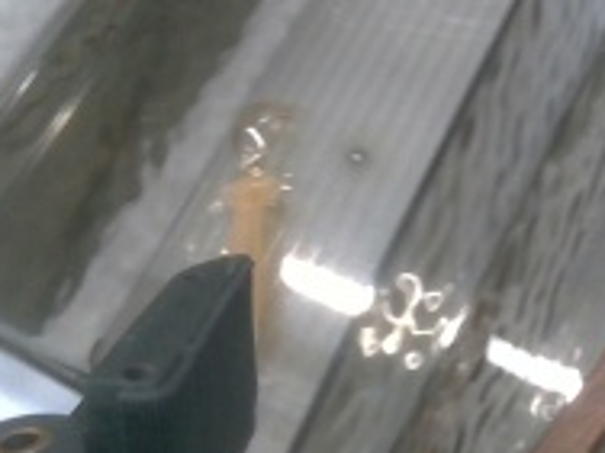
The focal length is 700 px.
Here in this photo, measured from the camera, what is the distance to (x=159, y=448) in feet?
0.22

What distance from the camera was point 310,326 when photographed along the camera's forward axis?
27.1cm

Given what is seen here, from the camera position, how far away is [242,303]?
9.2cm

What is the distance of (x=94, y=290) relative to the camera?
12.92 inches

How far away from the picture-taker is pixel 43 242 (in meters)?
0.31

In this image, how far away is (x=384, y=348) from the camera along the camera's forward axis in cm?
19.3

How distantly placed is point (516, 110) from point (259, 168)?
0.12 meters

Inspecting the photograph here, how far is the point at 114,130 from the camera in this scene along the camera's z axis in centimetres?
31.9

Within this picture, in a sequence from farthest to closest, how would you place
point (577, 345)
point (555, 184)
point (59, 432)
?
point (577, 345), point (555, 184), point (59, 432)

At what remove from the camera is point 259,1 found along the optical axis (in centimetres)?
35.9

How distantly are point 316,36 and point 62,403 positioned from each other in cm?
20.3

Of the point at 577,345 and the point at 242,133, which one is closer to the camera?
the point at 577,345

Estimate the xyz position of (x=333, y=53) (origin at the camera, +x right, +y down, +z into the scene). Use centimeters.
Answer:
(1.6, -8.2, 33.6)

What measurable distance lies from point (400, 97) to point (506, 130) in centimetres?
8.8

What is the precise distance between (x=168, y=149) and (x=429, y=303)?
0.17m

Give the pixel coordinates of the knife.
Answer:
(593, 416)

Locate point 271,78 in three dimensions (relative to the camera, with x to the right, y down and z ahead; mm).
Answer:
(-13, -71, 345)

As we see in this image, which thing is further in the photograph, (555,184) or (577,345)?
(577,345)
